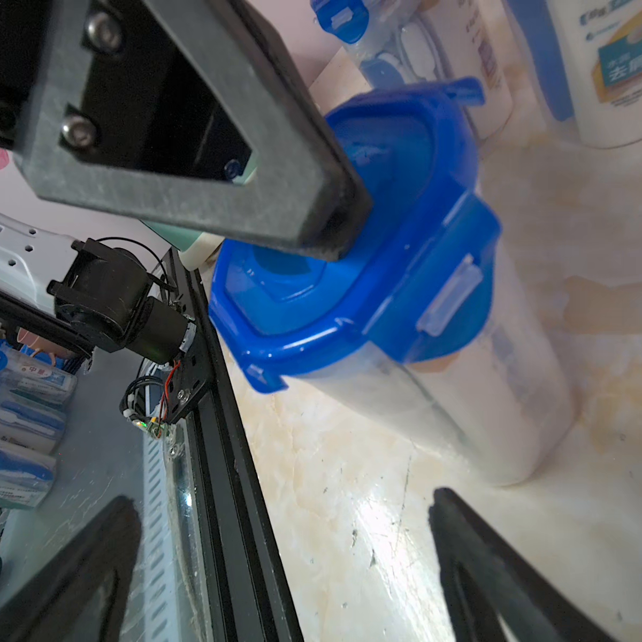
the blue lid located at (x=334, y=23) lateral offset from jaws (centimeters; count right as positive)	2.8
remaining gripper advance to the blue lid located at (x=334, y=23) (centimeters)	20.1
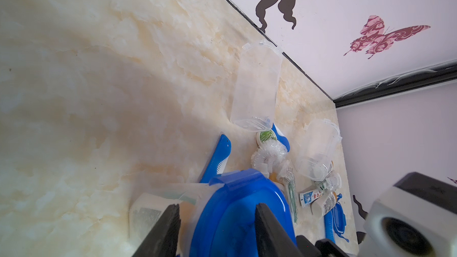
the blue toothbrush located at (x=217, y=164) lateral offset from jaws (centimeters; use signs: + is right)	0.3
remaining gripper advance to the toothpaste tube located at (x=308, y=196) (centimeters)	22.9
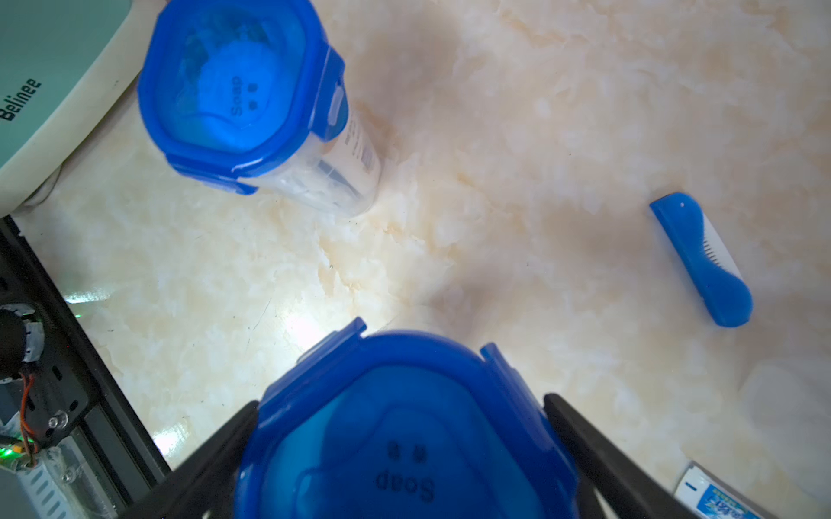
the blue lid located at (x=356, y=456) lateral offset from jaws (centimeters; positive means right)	-1.2
